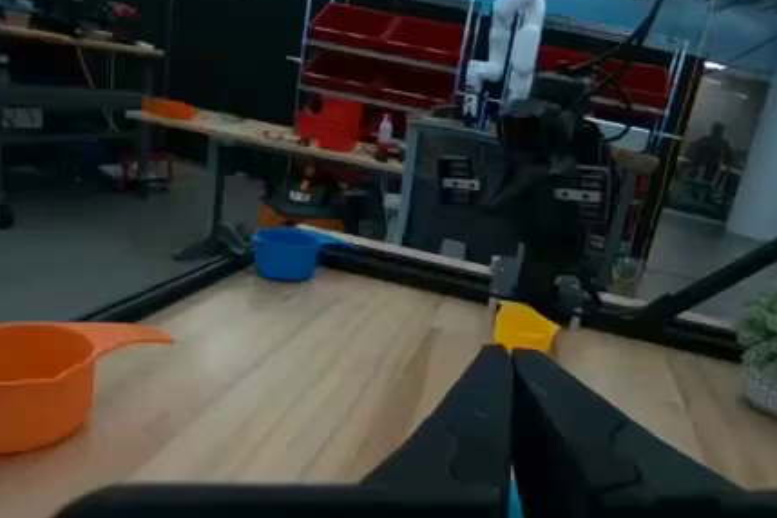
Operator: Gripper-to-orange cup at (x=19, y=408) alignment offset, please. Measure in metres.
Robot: left by 0.269 / down by 0.132
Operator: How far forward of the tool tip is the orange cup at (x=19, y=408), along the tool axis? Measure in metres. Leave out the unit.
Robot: 0.193
